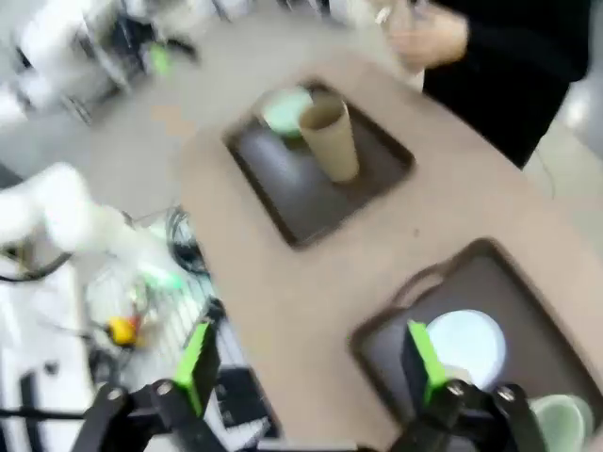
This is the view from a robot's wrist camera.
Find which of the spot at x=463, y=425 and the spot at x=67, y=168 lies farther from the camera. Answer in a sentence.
It would be the spot at x=67, y=168.
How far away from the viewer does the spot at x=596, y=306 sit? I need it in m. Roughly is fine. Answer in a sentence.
Its depth is about 0.40m.
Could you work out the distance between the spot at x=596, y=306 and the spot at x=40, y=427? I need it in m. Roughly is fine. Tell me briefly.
~1.43m
